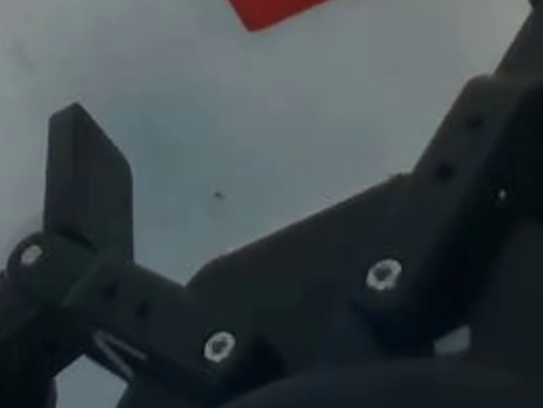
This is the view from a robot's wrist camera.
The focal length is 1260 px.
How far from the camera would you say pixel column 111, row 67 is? about 354 millimetres
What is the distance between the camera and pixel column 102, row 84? about 358 millimetres
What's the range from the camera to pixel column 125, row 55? about 351 millimetres
